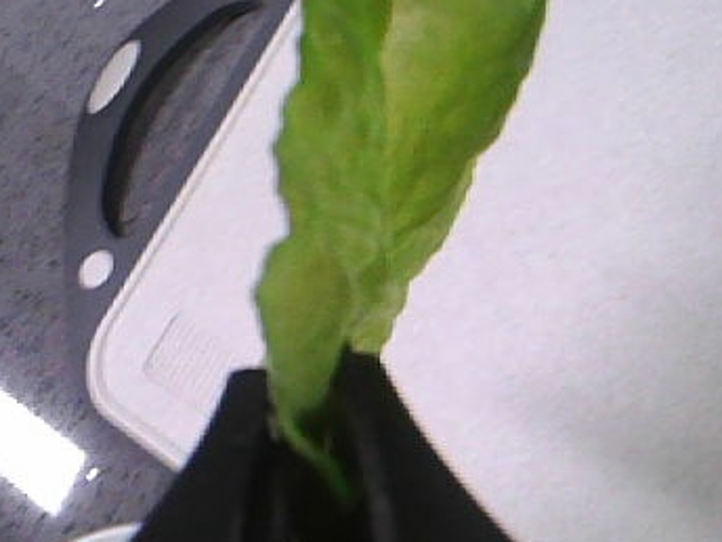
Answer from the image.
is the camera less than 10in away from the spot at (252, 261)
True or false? false
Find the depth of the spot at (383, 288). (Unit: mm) Depth: 127mm.
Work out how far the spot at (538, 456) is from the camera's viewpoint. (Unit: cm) It's 30.1cm away.
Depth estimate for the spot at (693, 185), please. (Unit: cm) Its depth is about 30.8cm.
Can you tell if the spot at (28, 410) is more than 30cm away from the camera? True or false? true
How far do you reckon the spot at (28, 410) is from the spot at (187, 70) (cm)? Roughly 15.4cm in a straight line.
